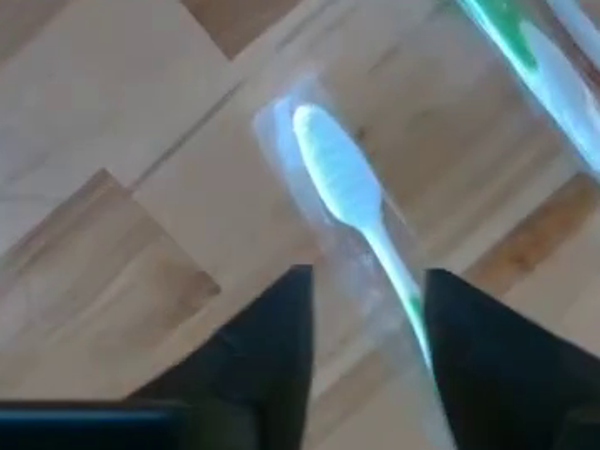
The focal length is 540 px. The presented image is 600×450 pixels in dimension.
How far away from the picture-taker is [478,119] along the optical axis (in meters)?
0.146

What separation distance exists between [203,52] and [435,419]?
127mm

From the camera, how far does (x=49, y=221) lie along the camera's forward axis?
13.0 centimetres

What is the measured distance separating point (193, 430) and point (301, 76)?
11.0 centimetres

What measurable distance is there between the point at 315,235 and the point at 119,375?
2.46 inches

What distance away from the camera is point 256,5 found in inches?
4.97

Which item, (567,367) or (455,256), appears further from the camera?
(455,256)

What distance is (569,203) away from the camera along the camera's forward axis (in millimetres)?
159

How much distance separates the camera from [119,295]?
0.138m

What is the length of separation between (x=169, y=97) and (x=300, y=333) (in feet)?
0.241

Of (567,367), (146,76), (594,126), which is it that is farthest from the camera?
(594,126)

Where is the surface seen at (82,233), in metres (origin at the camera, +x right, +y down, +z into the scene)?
(-0.052, 0.002, 0.132)

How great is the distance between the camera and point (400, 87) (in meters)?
0.139

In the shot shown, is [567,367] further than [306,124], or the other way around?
[306,124]

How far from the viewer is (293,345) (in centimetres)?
7.5

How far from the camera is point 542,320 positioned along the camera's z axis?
0.169 m

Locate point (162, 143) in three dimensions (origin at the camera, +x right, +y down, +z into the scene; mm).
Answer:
(-33, -20, 130)

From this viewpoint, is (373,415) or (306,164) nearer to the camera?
(306,164)

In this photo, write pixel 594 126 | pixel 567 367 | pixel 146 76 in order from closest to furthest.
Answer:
1. pixel 567 367
2. pixel 146 76
3. pixel 594 126

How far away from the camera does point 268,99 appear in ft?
0.435

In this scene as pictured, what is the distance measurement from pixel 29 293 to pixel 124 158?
4.0 centimetres

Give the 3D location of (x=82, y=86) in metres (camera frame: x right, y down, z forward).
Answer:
(-0.049, -0.032, 0.123)

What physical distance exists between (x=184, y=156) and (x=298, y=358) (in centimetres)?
7.0
